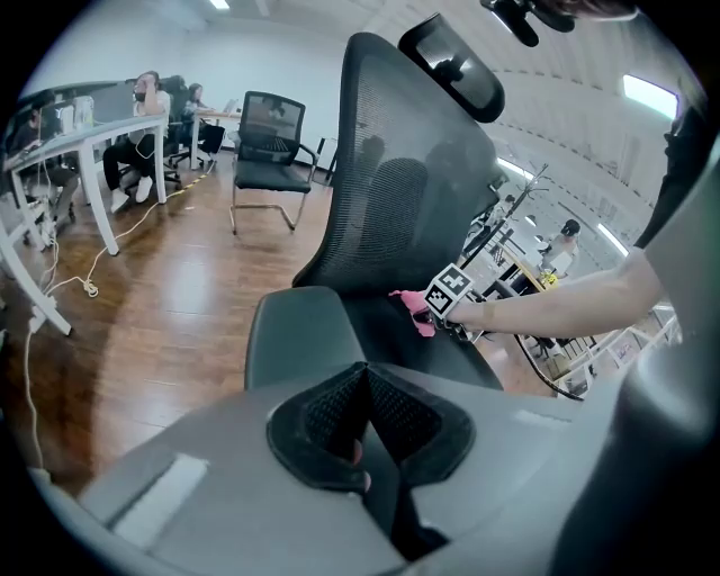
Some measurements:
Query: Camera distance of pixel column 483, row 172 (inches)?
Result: 14.0 inches
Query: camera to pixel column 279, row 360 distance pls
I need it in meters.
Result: 0.091 meters
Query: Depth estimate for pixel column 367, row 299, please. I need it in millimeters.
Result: 443 millimeters
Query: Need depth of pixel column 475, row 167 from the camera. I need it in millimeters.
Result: 336 millimeters
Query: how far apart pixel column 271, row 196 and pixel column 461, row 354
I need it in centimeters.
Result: 201.2 centimeters
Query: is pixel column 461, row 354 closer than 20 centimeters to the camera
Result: nope
